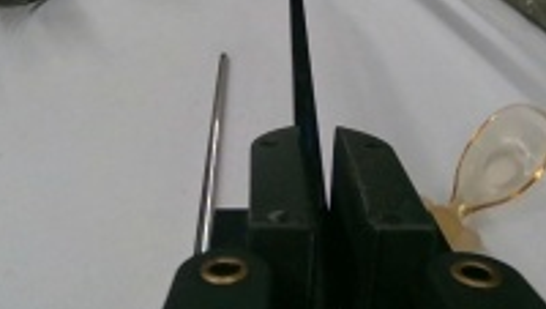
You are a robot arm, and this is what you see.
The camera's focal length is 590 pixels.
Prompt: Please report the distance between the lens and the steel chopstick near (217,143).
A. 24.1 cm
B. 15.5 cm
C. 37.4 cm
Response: A. 24.1 cm

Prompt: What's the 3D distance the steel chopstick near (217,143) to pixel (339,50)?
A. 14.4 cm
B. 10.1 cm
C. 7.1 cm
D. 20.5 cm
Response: C. 7.1 cm

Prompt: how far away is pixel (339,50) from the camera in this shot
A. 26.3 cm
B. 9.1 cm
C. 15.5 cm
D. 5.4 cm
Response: A. 26.3 cm

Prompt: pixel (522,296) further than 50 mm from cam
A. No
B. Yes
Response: B. Yes

